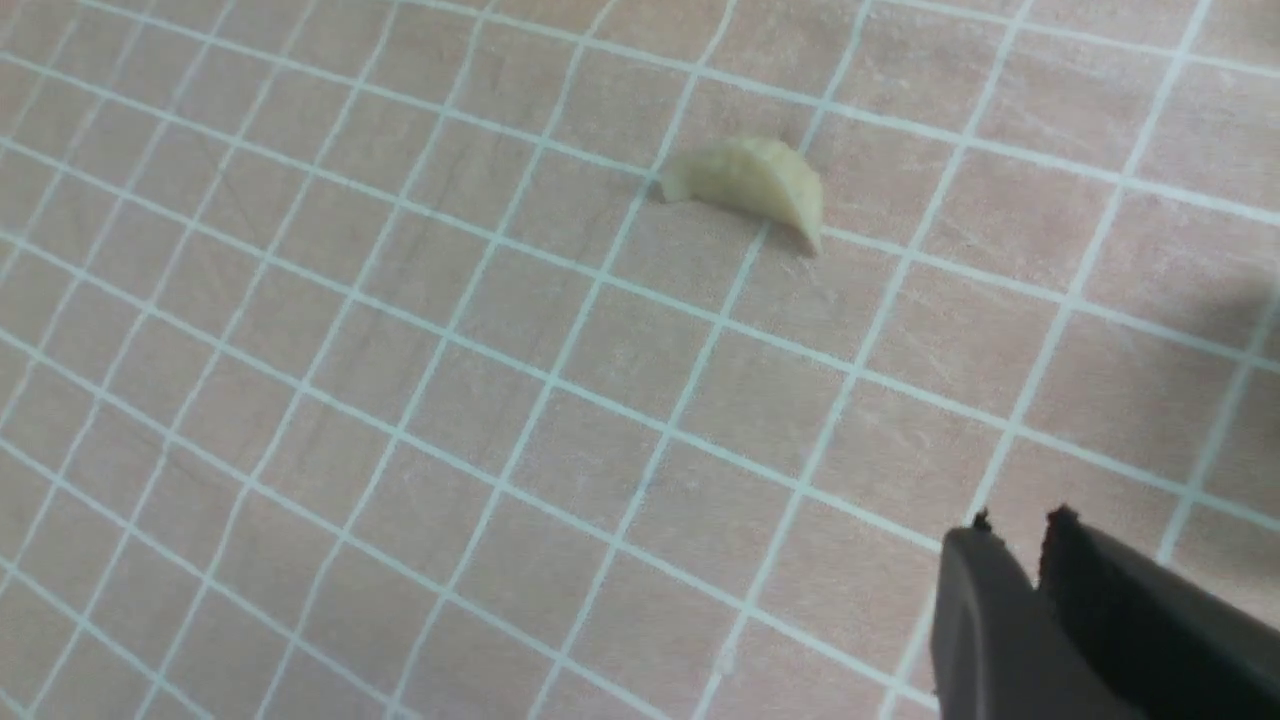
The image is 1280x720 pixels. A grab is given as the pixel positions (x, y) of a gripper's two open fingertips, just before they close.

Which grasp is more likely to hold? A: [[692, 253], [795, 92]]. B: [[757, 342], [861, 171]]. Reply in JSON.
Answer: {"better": "A", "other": "slips"}

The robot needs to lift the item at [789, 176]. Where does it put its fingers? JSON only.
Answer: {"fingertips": [[720, 228], [775, 120]]}

